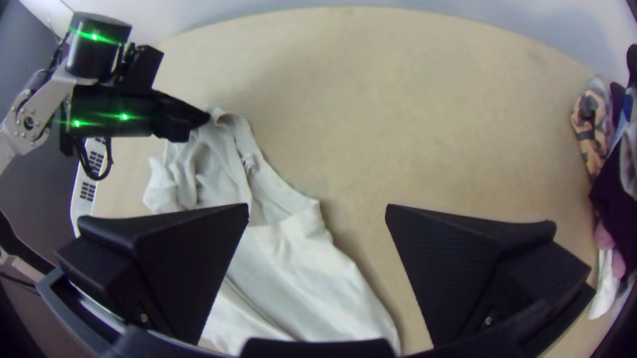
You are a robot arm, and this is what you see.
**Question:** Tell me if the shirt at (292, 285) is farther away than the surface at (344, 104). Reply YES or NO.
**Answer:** NO

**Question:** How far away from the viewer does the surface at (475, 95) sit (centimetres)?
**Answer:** It's roughly 20.3 centimetres from the lens.

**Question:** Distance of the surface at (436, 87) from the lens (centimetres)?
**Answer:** Close to 22.1 centimetres.

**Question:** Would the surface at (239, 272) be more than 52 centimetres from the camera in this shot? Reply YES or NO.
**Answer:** NO

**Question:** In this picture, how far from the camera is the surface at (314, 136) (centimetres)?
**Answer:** Looks like 24.6 centimetres.

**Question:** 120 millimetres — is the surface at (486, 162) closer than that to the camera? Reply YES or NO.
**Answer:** NO

